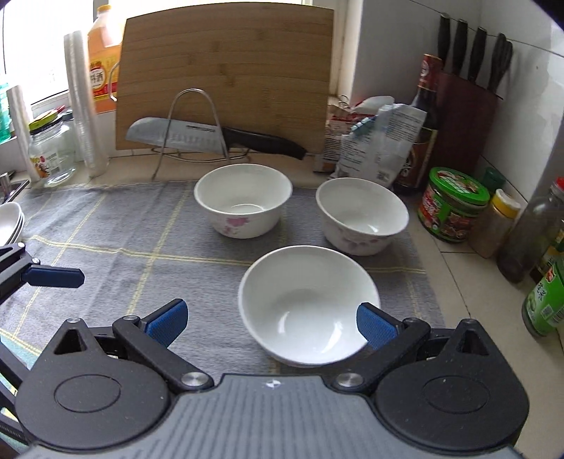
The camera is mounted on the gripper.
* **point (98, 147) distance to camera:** 40 centimeters
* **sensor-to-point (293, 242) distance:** 31 centimeters
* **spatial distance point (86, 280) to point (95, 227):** 10 centimeters
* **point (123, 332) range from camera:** 8 centimeters
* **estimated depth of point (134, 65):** 32 centimeters
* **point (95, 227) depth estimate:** 32 centimeters
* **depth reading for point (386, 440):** 4 centimeters
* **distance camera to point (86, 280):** 25 centimeters
